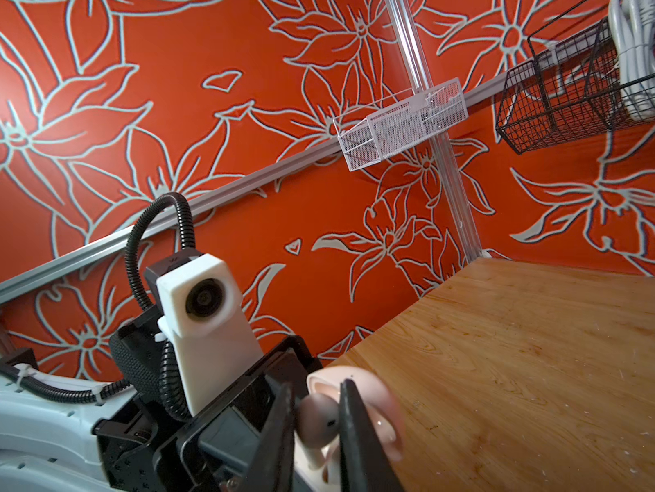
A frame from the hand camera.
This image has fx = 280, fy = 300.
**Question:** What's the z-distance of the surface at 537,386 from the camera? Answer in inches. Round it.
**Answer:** 16 inches

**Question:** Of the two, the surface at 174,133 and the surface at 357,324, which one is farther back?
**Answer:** The surface at 357,324

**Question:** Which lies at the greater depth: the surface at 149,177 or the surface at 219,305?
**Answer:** The surface at 149,177

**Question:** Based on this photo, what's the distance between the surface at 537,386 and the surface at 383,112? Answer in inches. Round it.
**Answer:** 19 inches

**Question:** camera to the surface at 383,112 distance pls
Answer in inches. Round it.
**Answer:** 21 inches

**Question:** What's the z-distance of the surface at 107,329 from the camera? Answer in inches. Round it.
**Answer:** 20 inches

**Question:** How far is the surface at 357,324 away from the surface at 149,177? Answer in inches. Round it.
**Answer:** 22 inches

